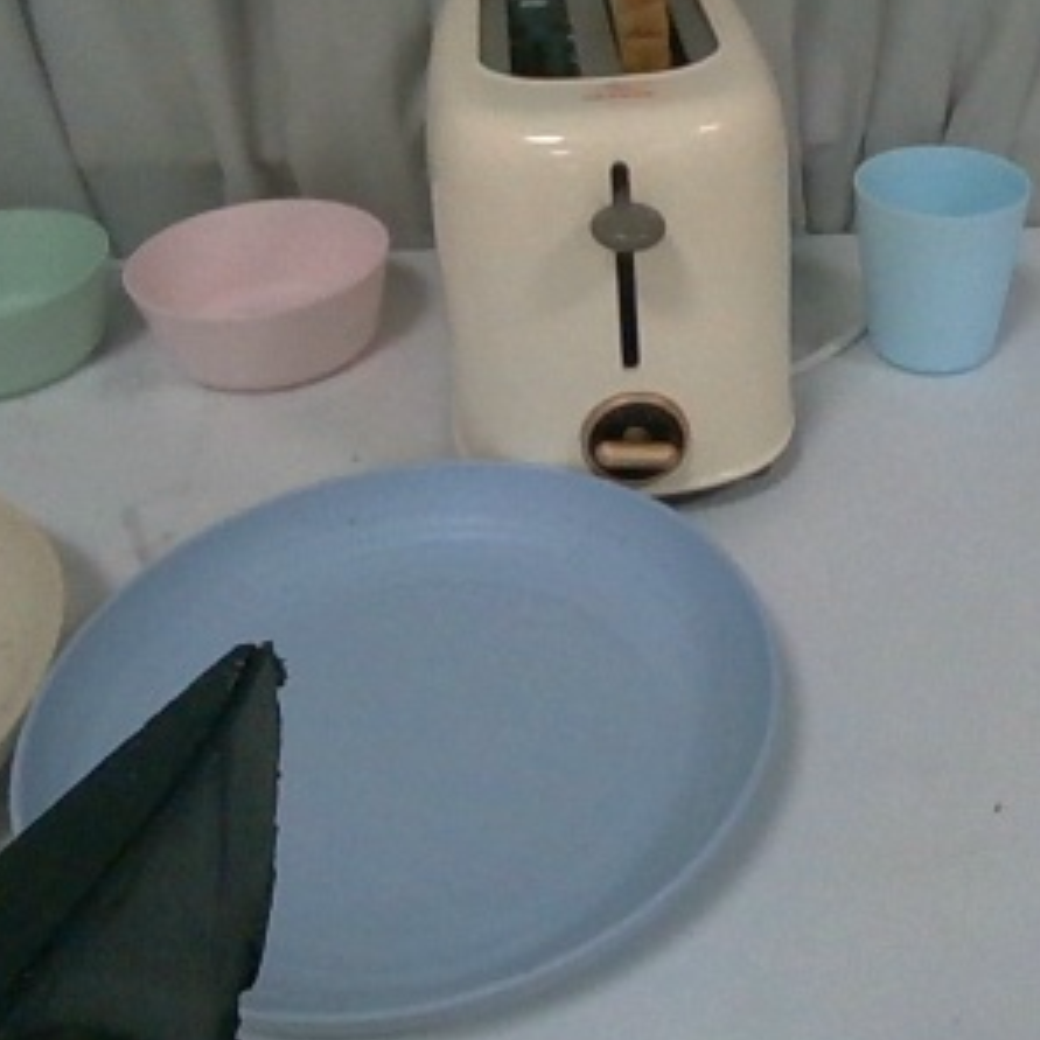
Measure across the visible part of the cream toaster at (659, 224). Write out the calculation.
True size ≈ 12.6 cm
Edge pixels: (437, 229), (787, 222)
Size in the image = √((787 - 437)² + (229 - 222)²) = 350 px
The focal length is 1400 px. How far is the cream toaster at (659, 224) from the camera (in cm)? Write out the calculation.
Depth = focal length × true size / size in the image = 1400 × 12.6 / 350 = 50.4 cm
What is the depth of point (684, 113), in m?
0.47
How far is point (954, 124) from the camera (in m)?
0.70
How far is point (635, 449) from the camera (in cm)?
51.0
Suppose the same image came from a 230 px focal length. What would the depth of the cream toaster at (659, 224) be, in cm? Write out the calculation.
Depth = focal length × true size / size in the image = 230 × 12.6 / 350 = 8.3 cm
